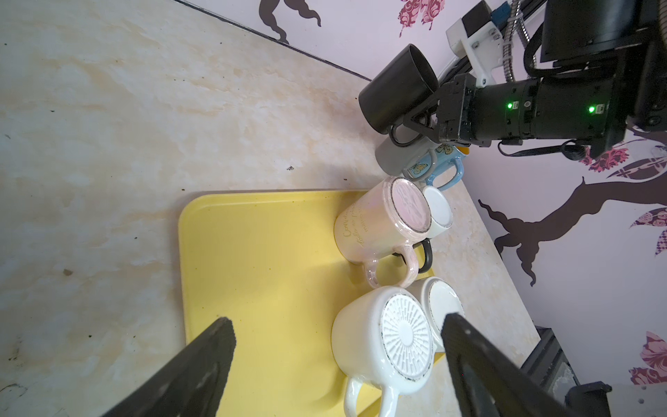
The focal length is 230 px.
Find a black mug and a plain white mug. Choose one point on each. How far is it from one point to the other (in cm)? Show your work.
Black mug: at (404, 84), depth: about 31.8 cm
Plain white mug: at (380, 332), depth: about 22.4 cm
Offset across the image: about 27.0 cm
Depth offset = 31.8 - 22.4 = 9.4 cm
Total distance = sqrt(offset across the image^2 + depth offset^2) = sqrt(27.0^2 + 9.4^2) = 28.6 cm
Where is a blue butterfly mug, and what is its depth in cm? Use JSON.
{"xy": [450, 155], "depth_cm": 48.5}
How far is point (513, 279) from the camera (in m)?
0.670
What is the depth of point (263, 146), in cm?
35.5
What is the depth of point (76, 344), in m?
0.178
